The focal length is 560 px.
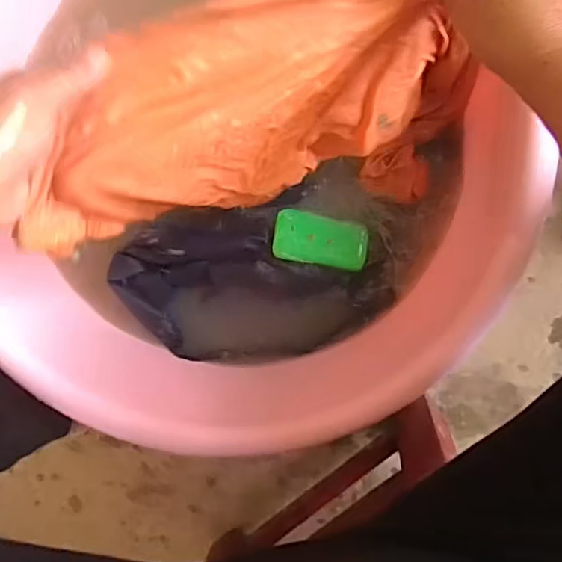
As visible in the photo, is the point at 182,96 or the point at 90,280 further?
the point at 90,280

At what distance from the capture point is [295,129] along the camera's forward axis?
438mm

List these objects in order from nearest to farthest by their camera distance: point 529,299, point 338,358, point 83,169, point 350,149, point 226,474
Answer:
point 83,169 → point 350,149 → point 338,358 → point 529,299 → point 226,474

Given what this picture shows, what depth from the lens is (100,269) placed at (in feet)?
1.960

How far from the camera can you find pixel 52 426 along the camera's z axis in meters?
0.612

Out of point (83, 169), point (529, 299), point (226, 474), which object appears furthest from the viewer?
point (226, 474)

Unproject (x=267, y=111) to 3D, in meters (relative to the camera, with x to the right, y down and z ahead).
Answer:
(-0.009, -0.116, 0.375)

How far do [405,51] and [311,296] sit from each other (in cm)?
27.1

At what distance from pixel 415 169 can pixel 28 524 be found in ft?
2.217

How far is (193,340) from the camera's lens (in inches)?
24.75

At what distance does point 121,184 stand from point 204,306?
26.8 cm

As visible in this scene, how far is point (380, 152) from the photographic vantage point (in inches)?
22.47

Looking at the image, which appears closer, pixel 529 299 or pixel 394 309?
pixel 394 309

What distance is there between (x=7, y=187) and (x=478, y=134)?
41.6 centimetres

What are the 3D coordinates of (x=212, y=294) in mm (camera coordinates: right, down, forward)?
(-73, 13, 612)

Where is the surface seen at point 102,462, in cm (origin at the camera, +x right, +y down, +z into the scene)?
(-23.3, 23.7, 77.2)

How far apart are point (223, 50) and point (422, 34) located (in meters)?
0.176

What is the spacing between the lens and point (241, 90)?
35.7 cm

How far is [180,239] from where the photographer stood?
0.598 m

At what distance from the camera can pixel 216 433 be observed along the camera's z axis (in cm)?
54.2

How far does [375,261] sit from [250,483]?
0.356 metres

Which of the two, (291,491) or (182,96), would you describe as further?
(291,491)

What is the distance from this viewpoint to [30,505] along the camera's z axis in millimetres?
786
